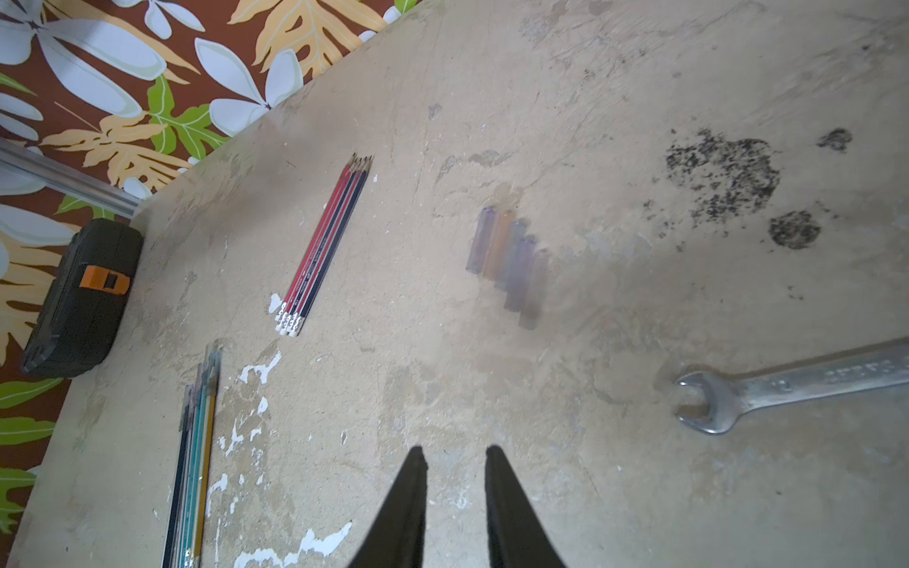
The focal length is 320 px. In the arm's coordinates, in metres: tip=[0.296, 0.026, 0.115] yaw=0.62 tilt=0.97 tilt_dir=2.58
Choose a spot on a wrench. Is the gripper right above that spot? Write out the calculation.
Wrench: at (740, 397)
Where the gripper would land: (543, 449)
Gap right in the picture ≈ 0.092 m
Gap up in the picture ≈ 0.023 m
Picture right, in the arm's axes = (cos(yaw), sin(yaw)) = (cos(0.62), sin(0.62)) = (0.814, 0.581)
Picture up, in the arm's axes = (-sin(yaw), cos(yaw)) = (-0.581, 0.814)
Move = gap right * picture right + gap up * picture up = 0.092 * (0.814, 0.581) + 0.023 * (-0.581, 0.814) = (0.062, 0.072) m
Goal = tip + move = (0.296, 0.026) + (0.062, 0.072) = (0.358, 0.098) m
Length of the move = sqrt(0.062^2 + 0.072^2) = 0.095 m
Lined up (within 0.02 m)? 0.095 >= 0.02, so no
